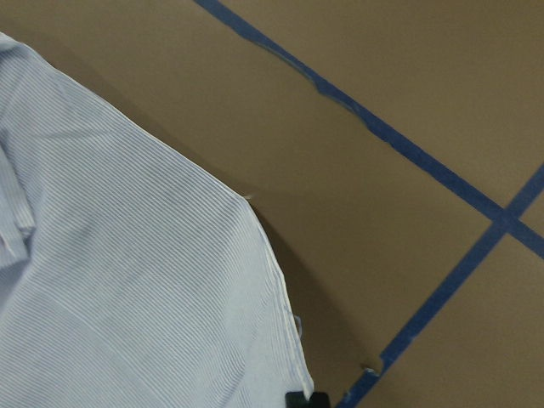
> quick check: point 68,297 or point 427,235 closer to cam?
point 427,235
> At what distance from the camera does point 501,42 appear (centimetres)? Number only.
23.8
> What is the distance between the camera and point 389,280 (centimetres)? Number only.
25.7
> For this image, determine the depth of point 498,32. [centimetres] Number only.
23.8
> Along the viewing direction, how far away is point 295,26 (centimetres)? Number only.
26.3
> Estimate the true distance between point 498,32 and point 68,297. [centimetres] Number only.
34.9
> Give me the range from the camera to point 308,216. [centimetres] Number only.
26.6
